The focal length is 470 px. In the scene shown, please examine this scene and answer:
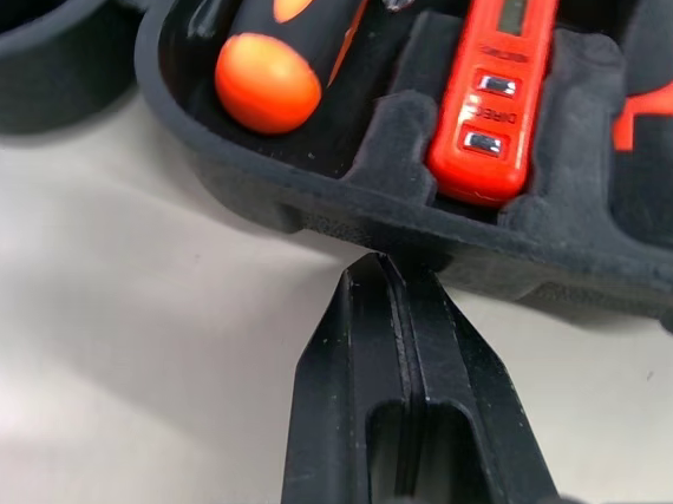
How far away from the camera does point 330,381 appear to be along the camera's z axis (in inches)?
2.44

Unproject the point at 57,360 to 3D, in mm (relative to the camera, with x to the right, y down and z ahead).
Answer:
(-56, 22, 94)

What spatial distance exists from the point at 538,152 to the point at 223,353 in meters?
0.073

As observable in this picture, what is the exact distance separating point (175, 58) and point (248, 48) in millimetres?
14

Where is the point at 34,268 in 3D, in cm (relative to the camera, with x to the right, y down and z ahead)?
(-6.4, 0.3, 9.9)

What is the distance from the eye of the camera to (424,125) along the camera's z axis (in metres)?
0.089

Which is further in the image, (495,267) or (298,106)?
(298,106)

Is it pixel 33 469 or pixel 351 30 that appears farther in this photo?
pixel 351 30

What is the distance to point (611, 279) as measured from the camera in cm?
7.0

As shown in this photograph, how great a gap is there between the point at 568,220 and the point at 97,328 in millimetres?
93

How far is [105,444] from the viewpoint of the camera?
0.292 feet

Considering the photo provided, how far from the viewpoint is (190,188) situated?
0.106 m

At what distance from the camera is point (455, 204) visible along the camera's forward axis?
0.093 m

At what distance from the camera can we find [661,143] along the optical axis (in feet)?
0.284

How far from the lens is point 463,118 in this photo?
89mm

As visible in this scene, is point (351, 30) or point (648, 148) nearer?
point (648, 148)

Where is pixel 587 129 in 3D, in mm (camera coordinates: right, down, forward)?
(48, -24, 88)

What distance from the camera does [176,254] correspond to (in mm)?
102
